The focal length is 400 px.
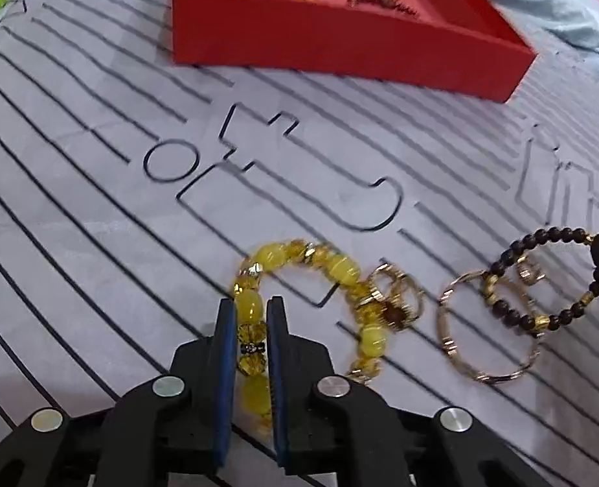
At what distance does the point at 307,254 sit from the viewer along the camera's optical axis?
6.42 inches

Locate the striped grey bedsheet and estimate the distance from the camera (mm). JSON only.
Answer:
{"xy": [56, 239], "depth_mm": 139}

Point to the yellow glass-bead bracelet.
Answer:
(302, 297)

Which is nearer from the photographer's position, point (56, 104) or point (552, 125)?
point (56, 104)

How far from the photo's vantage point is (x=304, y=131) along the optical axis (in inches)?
7.76

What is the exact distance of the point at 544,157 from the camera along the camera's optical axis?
24.1cm

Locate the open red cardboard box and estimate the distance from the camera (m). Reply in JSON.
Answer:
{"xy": [341, 51], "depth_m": 0.209}

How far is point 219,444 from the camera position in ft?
0.21

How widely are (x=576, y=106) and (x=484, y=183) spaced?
21.1 centimetres

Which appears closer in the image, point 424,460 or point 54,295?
point 424,460

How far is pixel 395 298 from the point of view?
0.16 m

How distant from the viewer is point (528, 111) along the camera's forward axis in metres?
0.27

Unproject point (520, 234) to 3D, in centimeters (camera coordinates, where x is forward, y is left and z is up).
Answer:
(20.0, -12.5, 0.2)

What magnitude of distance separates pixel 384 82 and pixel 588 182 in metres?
0.18

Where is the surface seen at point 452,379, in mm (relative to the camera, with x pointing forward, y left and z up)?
(153, -65, -57)

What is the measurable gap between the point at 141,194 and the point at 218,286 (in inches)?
2.09

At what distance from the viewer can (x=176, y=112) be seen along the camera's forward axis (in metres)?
0.18

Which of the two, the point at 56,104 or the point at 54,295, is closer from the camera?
the point at 54,295

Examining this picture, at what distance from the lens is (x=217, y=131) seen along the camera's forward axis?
185 millimetres

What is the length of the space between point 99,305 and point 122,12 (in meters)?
0.21
